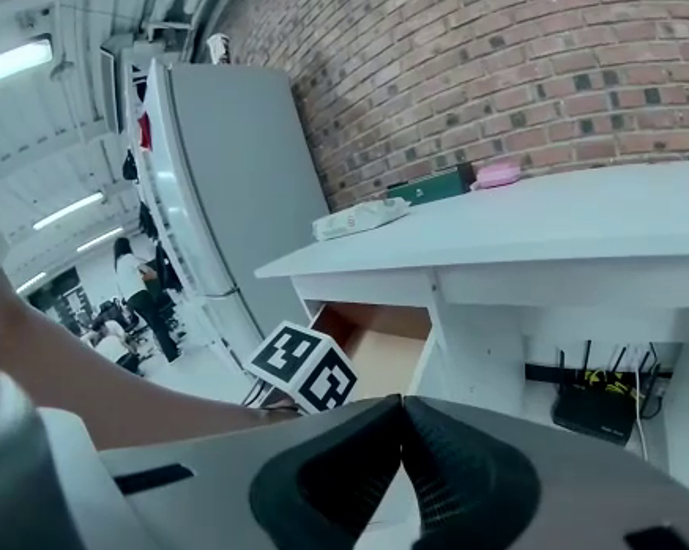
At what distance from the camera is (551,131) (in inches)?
16.91

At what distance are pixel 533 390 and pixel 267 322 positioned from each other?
1028 mm

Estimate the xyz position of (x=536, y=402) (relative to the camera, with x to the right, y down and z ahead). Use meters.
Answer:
(0.648, 0.461, 0.595)

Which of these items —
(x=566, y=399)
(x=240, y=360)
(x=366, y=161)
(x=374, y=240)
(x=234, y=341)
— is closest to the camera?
(x=374, y=240)

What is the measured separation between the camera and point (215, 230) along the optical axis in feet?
2.544

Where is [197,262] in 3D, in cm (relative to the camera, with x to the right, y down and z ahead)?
(-56.8, -4.7, 88.6)

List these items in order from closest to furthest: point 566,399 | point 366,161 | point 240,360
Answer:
point 566,399 < point 366,161 < point 240,360

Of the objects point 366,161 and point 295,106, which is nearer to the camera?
point 366,161

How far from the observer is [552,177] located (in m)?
0.425

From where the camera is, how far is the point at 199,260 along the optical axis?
0.849 metres

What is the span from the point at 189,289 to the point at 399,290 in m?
1.236

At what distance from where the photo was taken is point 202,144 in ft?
2.401

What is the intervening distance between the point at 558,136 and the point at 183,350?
3906mm

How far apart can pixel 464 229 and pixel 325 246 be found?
289 mm

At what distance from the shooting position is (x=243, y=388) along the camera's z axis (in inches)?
61.71

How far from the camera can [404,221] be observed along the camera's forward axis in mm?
401

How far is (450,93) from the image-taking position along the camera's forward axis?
0.585m

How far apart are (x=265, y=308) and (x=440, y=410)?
0.873m

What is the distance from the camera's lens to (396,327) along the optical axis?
45.7 centimetres

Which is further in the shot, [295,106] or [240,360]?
[240,360]

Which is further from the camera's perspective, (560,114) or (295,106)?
(295,106)

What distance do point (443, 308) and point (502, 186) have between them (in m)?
0.440

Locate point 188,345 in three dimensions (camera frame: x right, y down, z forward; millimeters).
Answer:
(-2137, 932, 3007)
